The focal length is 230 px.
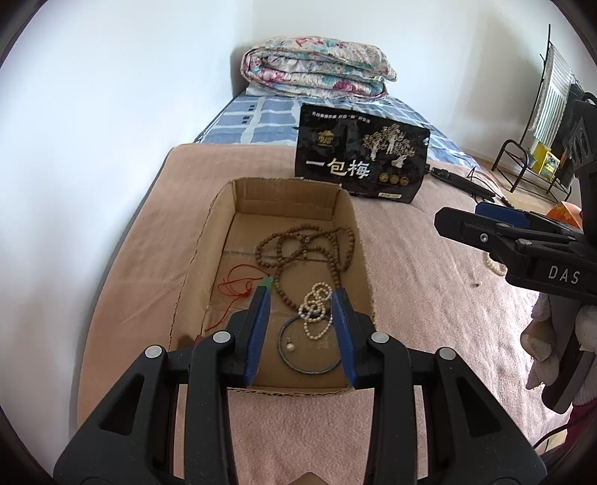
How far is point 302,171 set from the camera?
383 mm

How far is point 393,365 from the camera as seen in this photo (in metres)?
0.06

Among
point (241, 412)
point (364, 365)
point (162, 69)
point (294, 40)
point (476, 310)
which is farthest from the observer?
point (294, 40)

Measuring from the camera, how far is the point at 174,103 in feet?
1.41

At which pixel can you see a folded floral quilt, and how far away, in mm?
[316,71], 868 mm

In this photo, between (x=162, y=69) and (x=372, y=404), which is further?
(x=162, y=69)

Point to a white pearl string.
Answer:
(316, 309)

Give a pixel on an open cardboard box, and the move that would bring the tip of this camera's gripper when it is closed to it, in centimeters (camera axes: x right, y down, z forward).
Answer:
(287, 189), offset (-1.7, -10.0, 19.5)

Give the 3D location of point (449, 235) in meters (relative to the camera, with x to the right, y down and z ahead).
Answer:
(0.092, 0.000, 0.120)

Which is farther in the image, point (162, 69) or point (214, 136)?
point (214, 136)

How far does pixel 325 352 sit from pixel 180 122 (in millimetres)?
589

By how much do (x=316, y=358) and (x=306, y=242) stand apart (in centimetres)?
15.2

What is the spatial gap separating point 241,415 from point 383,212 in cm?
37.0

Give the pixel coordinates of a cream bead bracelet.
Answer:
(494, 267)

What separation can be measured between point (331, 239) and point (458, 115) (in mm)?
1953

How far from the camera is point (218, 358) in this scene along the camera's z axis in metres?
0.07

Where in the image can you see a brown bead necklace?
(309, 242)

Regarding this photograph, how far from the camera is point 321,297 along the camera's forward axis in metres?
0.26

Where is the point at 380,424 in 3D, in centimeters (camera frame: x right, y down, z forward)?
(2.1, 4.8, 4.1)

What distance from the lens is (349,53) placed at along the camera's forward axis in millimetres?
775

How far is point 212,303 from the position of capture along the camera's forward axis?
24.3 cm

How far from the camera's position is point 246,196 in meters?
0.33

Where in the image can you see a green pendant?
[267,283]
